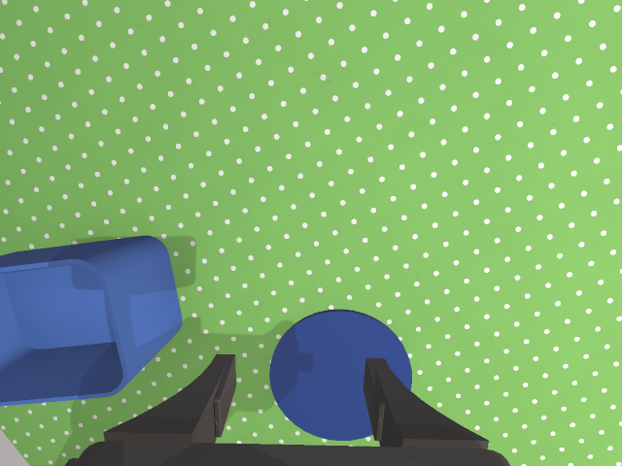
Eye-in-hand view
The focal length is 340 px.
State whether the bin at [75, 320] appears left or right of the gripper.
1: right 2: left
2
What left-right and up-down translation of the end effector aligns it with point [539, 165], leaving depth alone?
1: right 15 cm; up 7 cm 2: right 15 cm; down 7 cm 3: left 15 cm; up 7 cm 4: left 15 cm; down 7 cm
1
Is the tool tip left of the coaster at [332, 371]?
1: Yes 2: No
1
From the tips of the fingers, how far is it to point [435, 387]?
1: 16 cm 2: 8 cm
1
